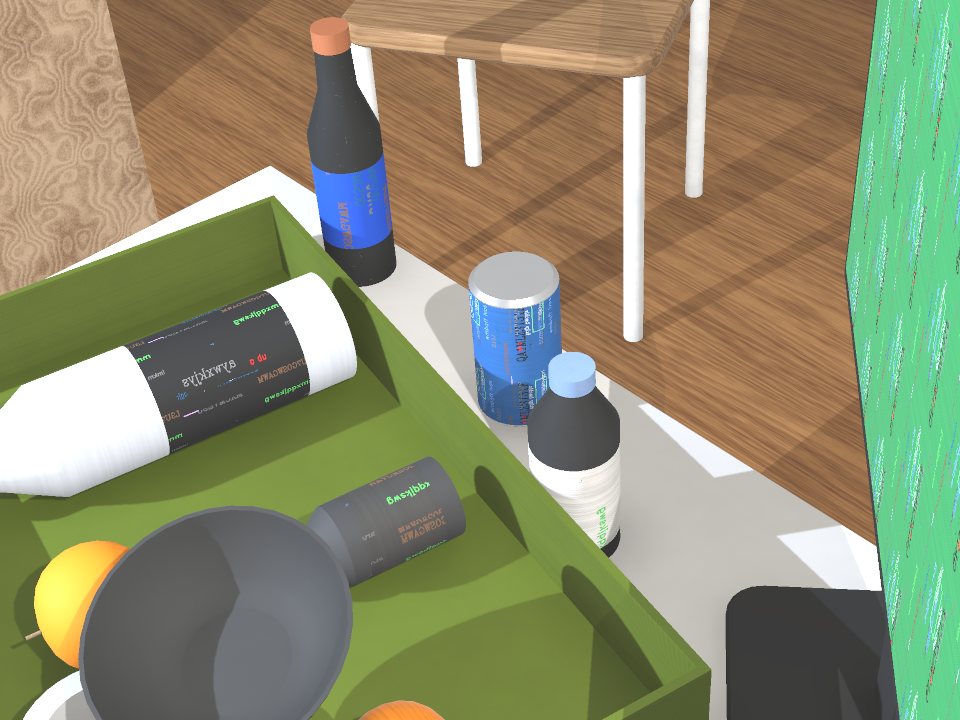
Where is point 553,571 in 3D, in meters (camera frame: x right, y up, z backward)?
(0.049, -0.142, -1.020)

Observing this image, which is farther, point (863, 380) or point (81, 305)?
point (81, 305)

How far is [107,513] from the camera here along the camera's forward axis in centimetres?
110.2

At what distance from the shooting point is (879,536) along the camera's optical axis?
33.94 inches

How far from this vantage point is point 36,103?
1.58 meters

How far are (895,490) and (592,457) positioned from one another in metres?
0.22

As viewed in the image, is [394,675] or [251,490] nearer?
[394,675]

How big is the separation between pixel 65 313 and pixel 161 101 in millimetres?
1650

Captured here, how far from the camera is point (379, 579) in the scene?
103.7 cm

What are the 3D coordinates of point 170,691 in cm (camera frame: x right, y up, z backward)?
(-18.5, -19.8, -90.6)

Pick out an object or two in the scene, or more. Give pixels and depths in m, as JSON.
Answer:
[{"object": "can", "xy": [514, 332], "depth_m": 1.086}, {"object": "bowl", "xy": [218, 622], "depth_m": 0.928}]

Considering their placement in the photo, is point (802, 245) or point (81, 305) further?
point (802, 245)

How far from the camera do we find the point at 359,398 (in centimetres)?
118.2

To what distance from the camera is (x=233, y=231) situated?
127.0 cm

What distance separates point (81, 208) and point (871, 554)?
100.9 cm

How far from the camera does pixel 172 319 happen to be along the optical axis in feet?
4.18

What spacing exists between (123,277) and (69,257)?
1.630 feet

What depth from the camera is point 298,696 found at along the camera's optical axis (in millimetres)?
888
